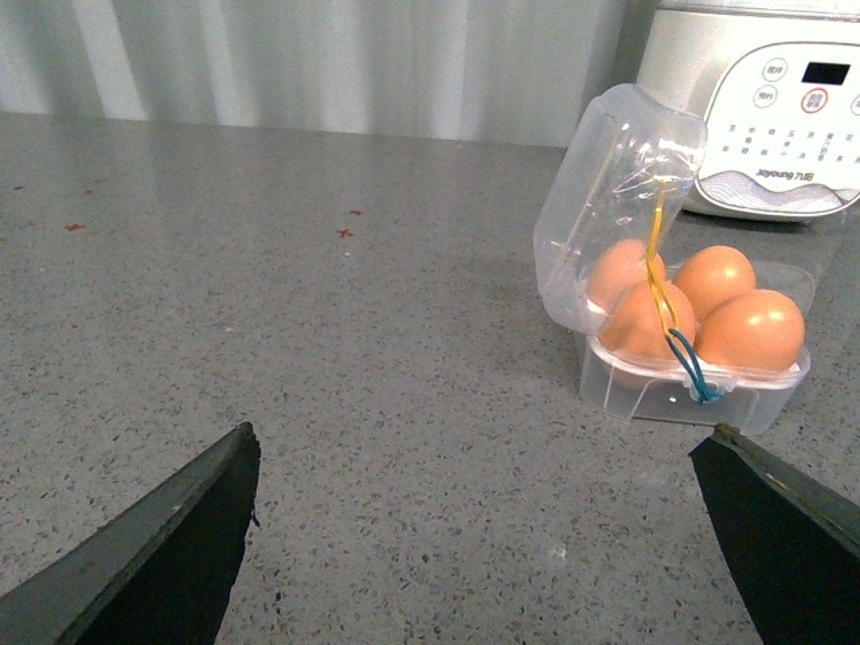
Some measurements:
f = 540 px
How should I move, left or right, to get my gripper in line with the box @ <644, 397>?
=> right
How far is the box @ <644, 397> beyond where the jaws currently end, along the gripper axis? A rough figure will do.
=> about 0.12 meters
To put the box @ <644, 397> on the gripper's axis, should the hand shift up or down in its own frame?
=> down
